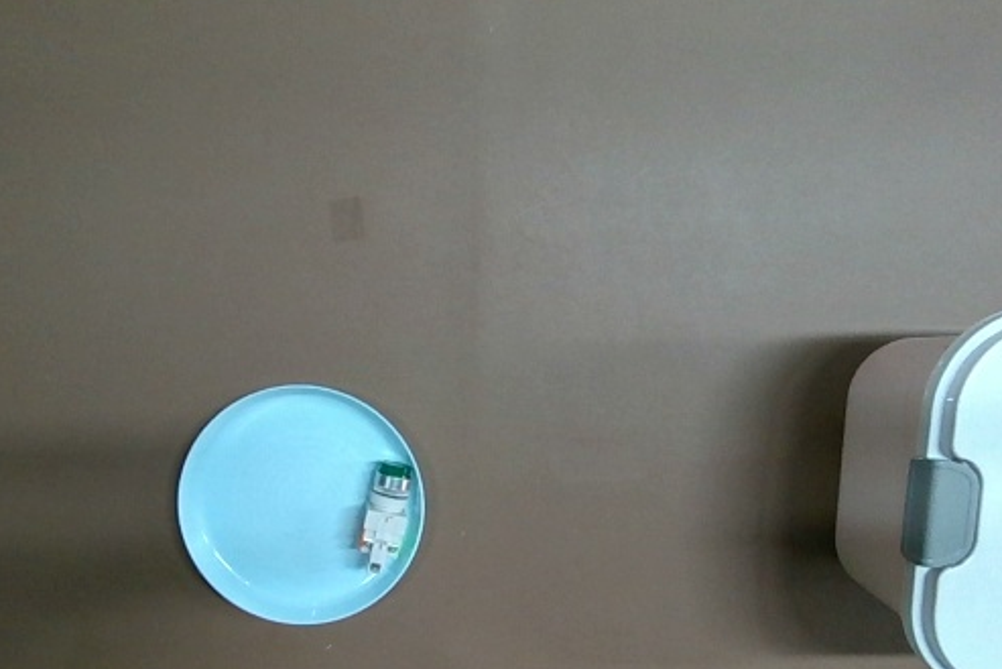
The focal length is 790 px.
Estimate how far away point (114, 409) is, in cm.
59.2
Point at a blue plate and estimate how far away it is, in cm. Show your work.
Position in the image: (277, 468)
Edge pixels: (179, 504), (423, 504)
Size in the image = 423 − 179 = 244 px
Physical size ≈ 18.4 cm
Depth = focal length × physical size / size in the image = 790 × 18.4 / 244 = 59.6 cm
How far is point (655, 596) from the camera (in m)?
0.624
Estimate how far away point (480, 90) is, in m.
0.562
